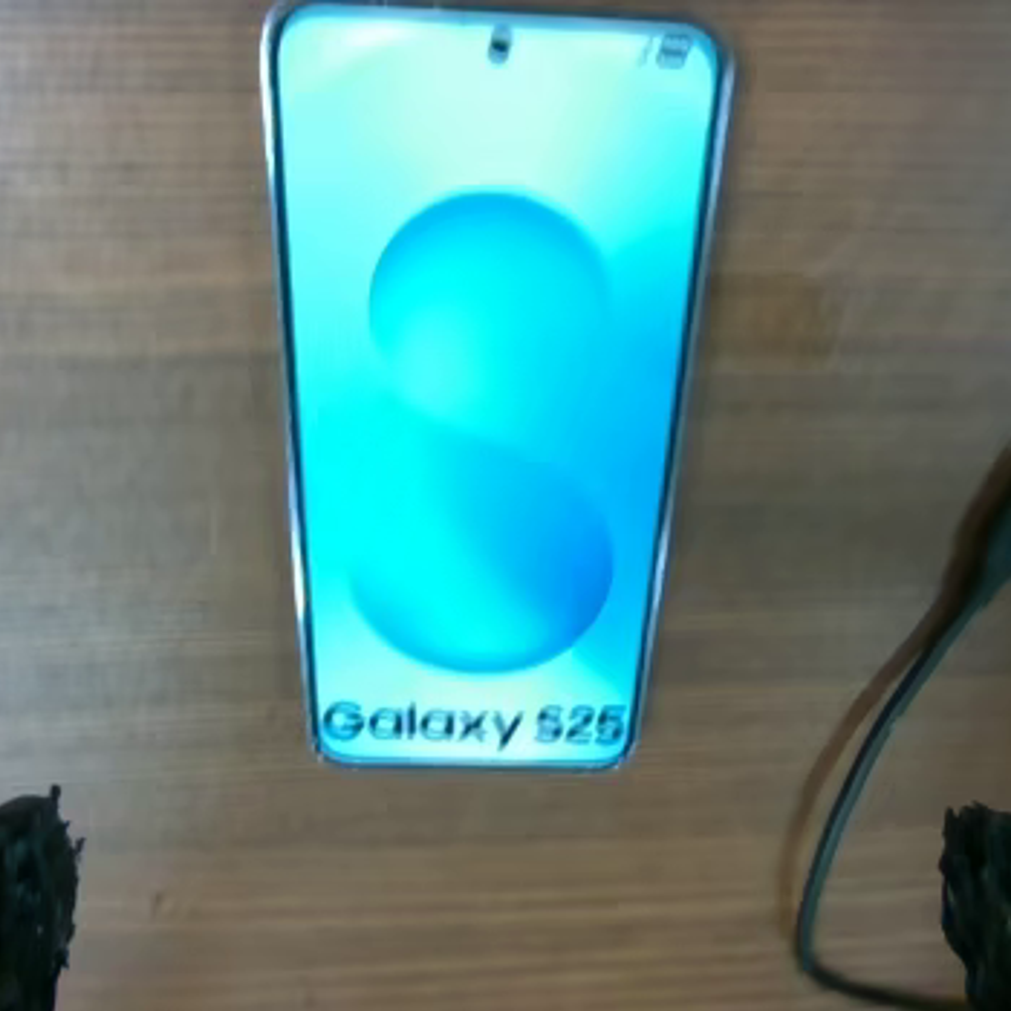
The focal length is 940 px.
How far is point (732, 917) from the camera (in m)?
0.245
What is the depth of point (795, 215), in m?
0.160
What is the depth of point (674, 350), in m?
0.161
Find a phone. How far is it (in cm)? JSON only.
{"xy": [498, 140], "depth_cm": 14.4}
